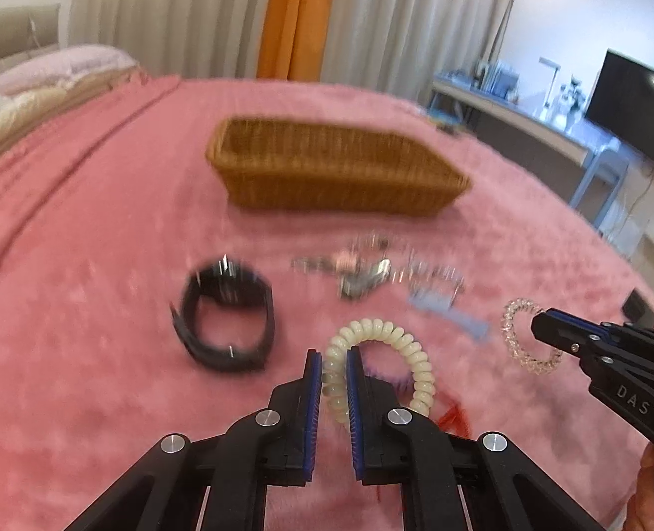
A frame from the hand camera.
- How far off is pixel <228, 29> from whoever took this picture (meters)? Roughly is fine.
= 1.40
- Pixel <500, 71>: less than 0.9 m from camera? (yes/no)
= no
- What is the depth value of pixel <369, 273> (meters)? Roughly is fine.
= 0.25
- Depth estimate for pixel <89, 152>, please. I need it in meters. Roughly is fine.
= 0.38
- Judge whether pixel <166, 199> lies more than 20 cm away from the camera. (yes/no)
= yes
